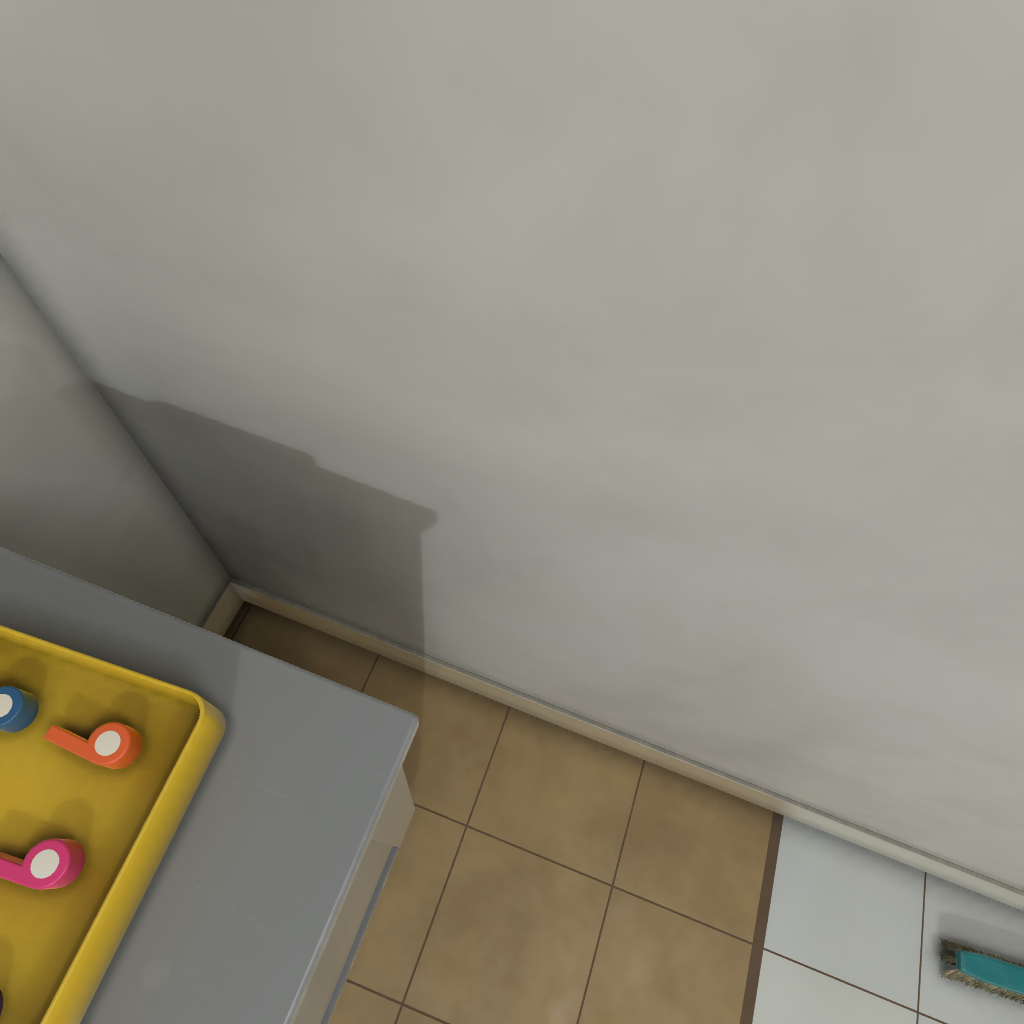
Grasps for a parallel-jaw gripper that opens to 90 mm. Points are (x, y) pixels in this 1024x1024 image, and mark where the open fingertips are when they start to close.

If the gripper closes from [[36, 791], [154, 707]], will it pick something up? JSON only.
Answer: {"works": false, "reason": "blocked"}

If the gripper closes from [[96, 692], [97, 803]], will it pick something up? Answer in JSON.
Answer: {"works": false, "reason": "blocked"}

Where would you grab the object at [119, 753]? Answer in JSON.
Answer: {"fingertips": [[35, 739], [159, 756]]}

